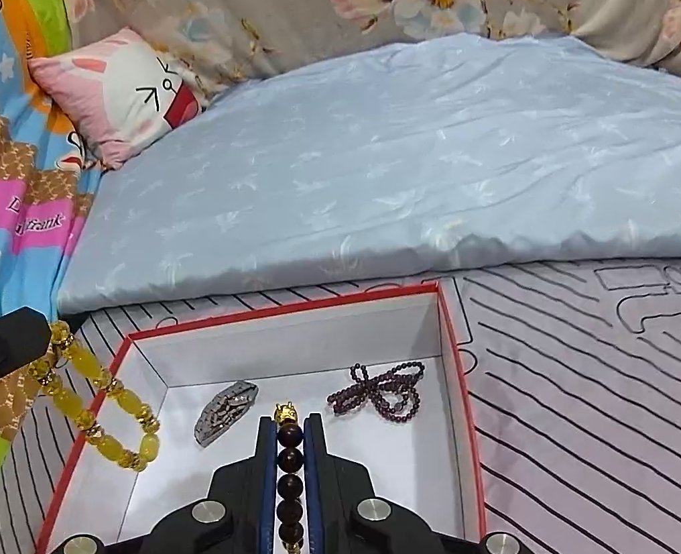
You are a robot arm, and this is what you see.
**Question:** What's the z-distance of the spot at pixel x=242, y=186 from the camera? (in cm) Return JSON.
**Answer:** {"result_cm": 50.9}

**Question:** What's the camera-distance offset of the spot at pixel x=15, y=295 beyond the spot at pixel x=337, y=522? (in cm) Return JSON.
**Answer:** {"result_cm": 34.8}

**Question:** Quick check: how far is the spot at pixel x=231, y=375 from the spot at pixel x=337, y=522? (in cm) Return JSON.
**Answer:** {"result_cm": 24.4}

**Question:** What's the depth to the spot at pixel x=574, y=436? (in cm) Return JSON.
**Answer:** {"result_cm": 20.9}

